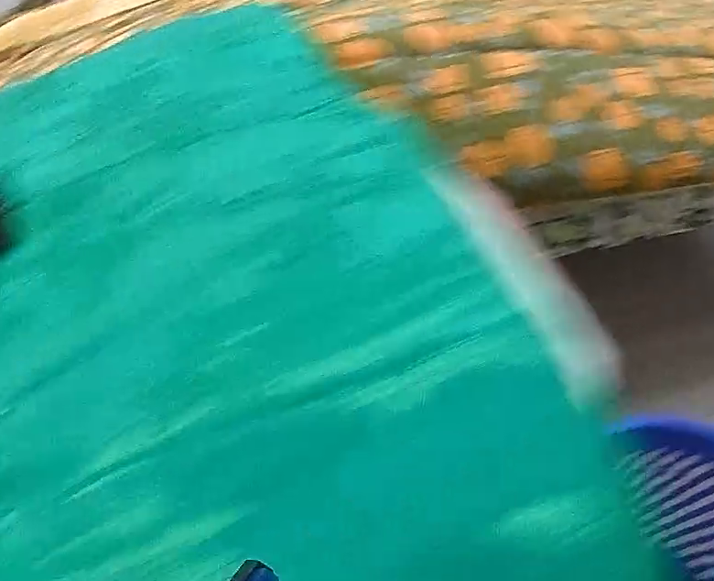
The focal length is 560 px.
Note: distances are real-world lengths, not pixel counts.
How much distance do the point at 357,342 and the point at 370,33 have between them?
45.8cm

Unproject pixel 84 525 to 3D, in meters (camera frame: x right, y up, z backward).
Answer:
(-0.084, -0.062, -0.142)

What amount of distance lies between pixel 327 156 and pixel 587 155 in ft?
1.120

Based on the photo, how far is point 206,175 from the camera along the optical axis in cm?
30.6

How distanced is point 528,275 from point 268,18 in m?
0.513

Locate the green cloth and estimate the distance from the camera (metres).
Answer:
(180, 445), 0.161 metres

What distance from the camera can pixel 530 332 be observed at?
0.175 metres

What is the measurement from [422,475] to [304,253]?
0.116m

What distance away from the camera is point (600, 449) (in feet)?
0.468

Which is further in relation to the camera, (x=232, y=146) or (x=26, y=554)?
(x=232, y=146)

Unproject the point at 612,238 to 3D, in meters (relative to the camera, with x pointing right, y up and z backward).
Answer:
(0.356, 0.085, -0.741)

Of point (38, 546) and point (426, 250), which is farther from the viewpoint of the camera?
point (426, 250)

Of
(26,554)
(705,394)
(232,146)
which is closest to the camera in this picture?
(26,554)

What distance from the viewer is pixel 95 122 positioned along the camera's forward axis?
0.423 m

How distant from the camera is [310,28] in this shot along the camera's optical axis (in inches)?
21.69

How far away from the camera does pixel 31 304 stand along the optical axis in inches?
9.26

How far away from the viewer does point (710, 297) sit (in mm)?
893

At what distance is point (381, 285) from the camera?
0.678ft
